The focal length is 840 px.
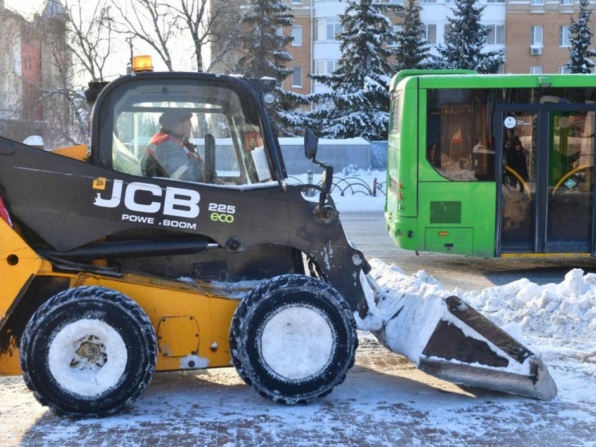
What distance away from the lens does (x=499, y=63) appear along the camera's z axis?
44125mm

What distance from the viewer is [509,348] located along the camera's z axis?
5738mm

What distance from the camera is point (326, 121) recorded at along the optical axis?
4031 cm

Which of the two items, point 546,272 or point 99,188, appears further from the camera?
point 546,272

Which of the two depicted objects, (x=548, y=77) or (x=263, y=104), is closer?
(x=263, y=104)

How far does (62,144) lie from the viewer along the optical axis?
98.4 ft

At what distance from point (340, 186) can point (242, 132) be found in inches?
839

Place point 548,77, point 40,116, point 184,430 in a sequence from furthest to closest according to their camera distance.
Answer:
point 40,116
point 548,77
point 184,430

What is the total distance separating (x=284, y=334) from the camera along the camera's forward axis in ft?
18.5

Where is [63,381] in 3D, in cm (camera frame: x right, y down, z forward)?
(-150, 101, 538)

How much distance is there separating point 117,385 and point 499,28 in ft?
185

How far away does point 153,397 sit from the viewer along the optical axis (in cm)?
596

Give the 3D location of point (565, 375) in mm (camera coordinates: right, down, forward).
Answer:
(2059, 1173, 6469)

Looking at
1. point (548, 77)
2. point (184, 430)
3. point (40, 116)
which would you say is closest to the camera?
point (184, 430)

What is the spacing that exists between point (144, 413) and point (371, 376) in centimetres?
184

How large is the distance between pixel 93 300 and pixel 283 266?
146 centimetres

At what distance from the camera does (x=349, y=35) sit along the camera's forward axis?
133ft

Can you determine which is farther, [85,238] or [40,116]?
[40,116]

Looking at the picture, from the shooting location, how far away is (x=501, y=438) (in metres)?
5.14

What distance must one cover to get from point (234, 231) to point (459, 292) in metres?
4.16

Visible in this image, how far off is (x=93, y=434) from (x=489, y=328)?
2.75 m

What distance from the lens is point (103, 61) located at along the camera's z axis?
2970 centimetres

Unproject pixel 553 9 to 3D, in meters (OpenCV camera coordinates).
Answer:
(17.69, -14.77, 58.03)
